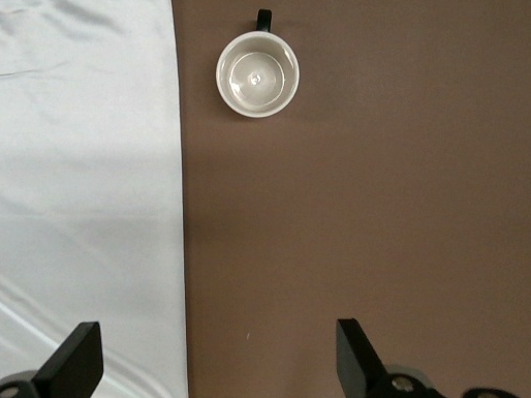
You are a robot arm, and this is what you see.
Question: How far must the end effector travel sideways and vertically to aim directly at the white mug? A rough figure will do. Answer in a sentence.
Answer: Aiming the tool tip at the white mug without moving forward requires 31 mm right and 168 mm up.

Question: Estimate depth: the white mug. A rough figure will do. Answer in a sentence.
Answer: The depth of the white mug is 528 mm.

